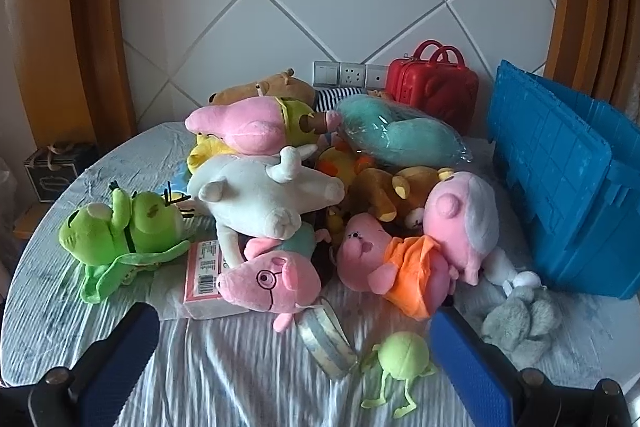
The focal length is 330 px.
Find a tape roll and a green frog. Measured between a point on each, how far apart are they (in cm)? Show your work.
Tape roll: at (327, 340), depth ≈ 36.7 cm
Green frog: at (117, 226), depth ≈ 43.9 cm
Gap across the image ≈ 33.0 cm
Depth gap = 43.9 − 36.7 = 7.2 cm
Total distance = √(gap across the image² + depth gap²) = √(33.0² + 7.2²) = 33.8 cm
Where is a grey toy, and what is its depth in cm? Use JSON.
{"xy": [520, 322], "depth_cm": 35.2}
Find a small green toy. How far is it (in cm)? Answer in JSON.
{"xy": [401, 356], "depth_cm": 35.8}
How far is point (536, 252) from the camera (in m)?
0.507
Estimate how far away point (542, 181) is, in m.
0.454
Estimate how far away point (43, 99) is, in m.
0.801
